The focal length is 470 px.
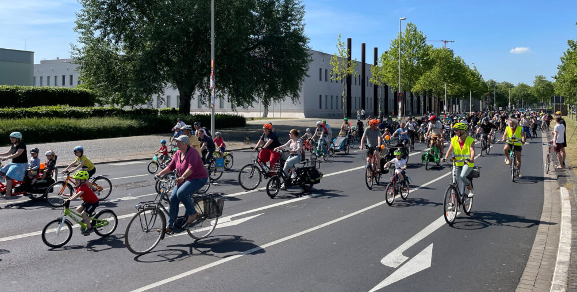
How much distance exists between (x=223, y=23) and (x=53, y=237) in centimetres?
2627

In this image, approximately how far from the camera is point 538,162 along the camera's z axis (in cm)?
1959

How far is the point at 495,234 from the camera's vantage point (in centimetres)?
820

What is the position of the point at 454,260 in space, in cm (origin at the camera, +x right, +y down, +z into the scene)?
(236, 162, 676)

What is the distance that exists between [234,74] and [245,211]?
929 inches

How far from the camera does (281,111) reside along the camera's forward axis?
67691mm

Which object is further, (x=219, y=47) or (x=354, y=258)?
(x=219, y=47)

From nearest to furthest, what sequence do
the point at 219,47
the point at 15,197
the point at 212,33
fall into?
1. the point at 15,197
2. the point at 212,33
3. the point at 219,47

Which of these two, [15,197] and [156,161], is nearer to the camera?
[15,197]

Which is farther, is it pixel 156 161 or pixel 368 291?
pixel 156 161

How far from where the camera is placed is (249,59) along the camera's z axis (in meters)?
33.9

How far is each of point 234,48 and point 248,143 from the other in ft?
23.5

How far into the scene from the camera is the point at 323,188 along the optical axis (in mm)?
13134

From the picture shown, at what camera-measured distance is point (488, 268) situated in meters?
6.40

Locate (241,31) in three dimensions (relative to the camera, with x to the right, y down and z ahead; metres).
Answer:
(-3.14, -7.64, 31.78)

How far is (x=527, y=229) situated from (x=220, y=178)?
924cm

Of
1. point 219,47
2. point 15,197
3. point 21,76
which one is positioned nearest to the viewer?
point 15,197

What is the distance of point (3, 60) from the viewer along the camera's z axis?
64.7 metres

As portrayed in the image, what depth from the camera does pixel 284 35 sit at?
117 ft

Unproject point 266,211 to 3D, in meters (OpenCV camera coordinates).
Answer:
(-0.46, 1.39, 10.11)

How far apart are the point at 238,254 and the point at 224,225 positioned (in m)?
1.88

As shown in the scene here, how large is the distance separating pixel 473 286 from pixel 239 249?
337 cm

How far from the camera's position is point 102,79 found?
34.3 m
